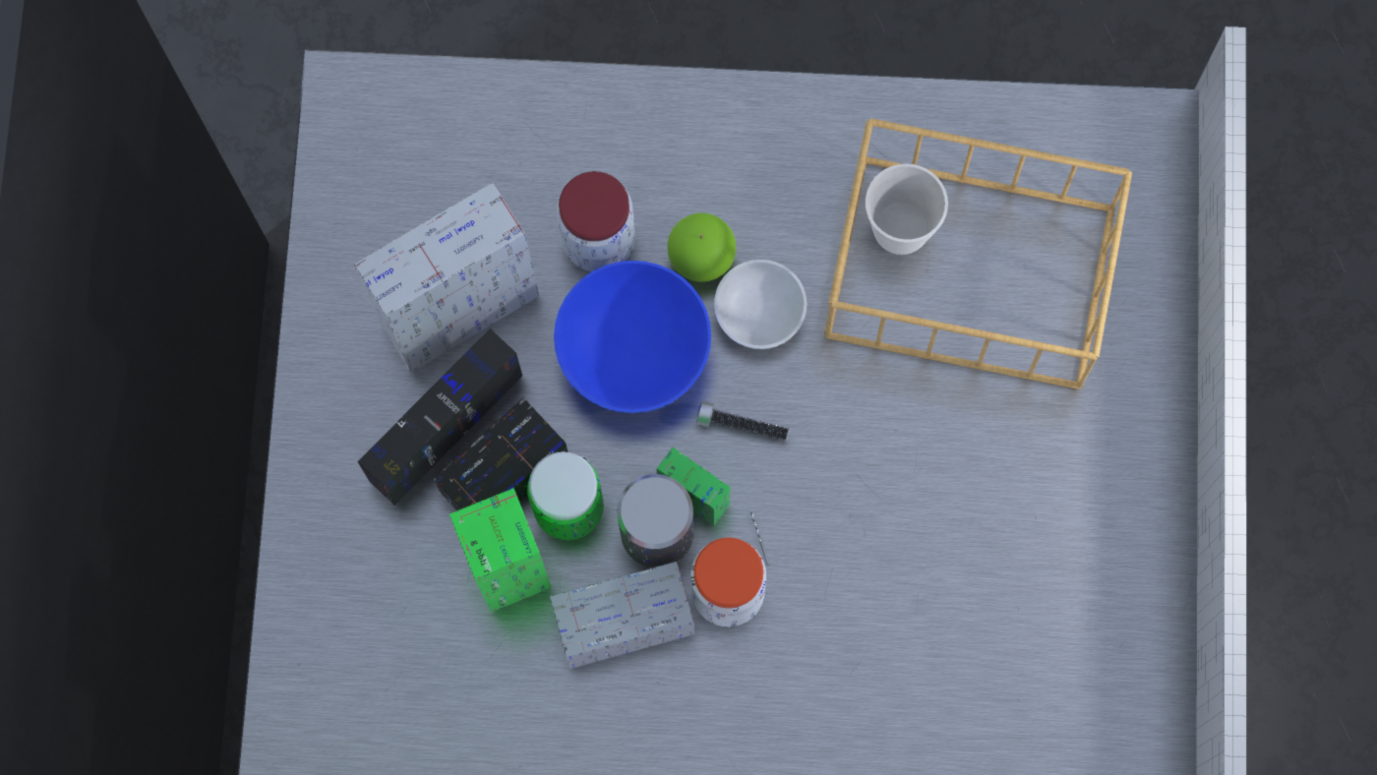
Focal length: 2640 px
Can you tell if the box at (500, 458) is more than 2m away from the camera? -> yes
depth from camera for the point at (339, 429)
Tell me briefly. -> Maybe 2.70m.
Guess how far the can at (655, 520) is from the lens. Tell me briefly. -> Looks like 2.56m.
Tell me how far into the scene the point at (927, 517) sits, measured from the camera. Tell me briefly. -> 2.67m or so.
Checking: how far is the jar at (566, 496) from my camera right now? Tell me briefly. -> About 2.57m.
